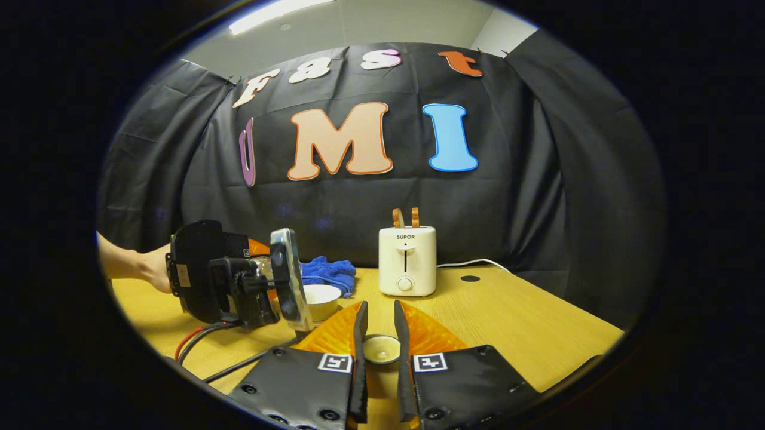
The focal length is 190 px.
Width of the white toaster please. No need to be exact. Looks like 13 cm.
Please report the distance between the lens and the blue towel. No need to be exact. It's about 43 cm away.
